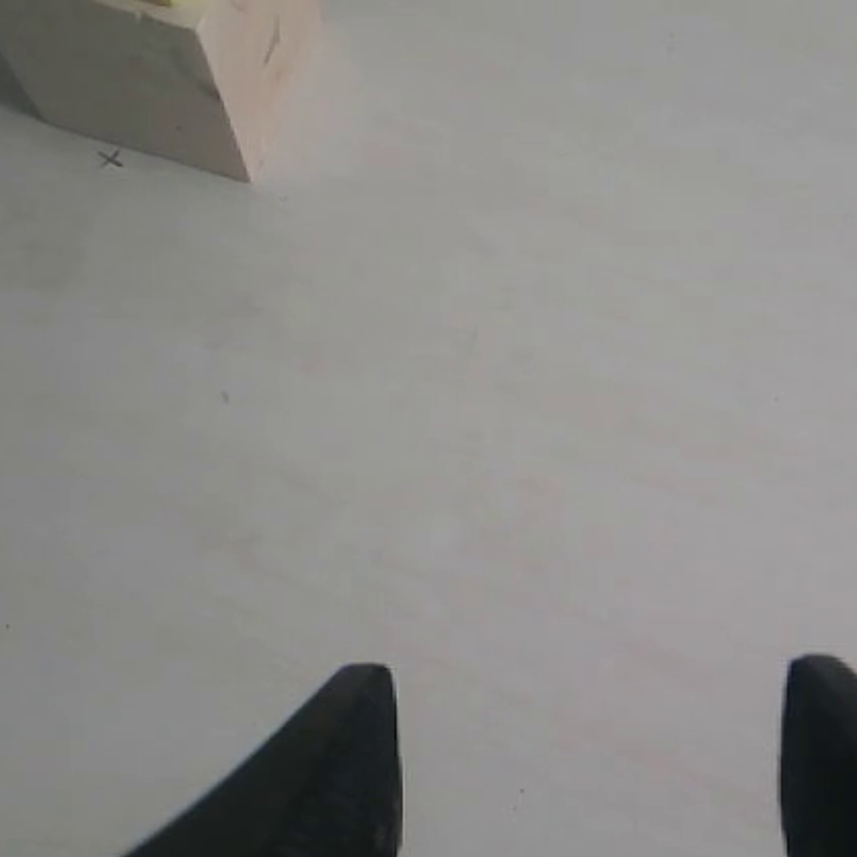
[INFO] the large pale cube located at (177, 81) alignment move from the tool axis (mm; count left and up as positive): [129, 71]
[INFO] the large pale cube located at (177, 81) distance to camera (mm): 331
